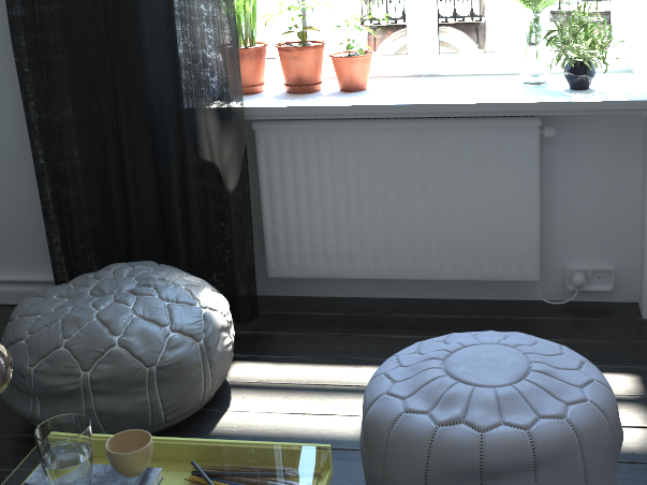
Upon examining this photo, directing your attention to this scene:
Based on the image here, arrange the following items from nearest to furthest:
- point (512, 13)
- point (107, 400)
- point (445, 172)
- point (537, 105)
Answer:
point (107, 400), point (537, 105), point (445, 172), point (512, 13)

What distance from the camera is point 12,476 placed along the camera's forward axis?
12228mm

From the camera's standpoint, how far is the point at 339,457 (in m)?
2.58

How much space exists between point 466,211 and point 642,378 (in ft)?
2.67

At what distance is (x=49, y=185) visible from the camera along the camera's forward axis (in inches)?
134

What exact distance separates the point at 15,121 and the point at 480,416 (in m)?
2.23

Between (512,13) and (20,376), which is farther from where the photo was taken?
(512,13)

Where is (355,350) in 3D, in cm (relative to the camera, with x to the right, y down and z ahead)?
(11, 36, 317)

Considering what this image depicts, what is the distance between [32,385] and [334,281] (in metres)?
1.26

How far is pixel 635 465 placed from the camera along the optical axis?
2.44 m

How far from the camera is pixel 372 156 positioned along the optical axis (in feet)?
10.8

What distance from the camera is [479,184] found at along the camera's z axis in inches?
127

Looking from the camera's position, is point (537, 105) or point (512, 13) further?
point (512, 13)

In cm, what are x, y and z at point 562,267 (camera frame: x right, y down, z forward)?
(86, 9, 337)

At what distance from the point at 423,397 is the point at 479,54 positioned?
180cm

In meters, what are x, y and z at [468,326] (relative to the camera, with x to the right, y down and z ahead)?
(0.50, 0.29, 3.27)

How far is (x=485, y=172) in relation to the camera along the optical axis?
321 cm

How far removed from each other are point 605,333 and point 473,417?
1290 mm

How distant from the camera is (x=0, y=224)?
3.66 m

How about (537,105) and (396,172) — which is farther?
(396,172)

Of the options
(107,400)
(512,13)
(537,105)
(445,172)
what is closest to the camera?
(107,400)

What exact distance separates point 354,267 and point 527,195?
676mm

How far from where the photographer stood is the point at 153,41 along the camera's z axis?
3108mm
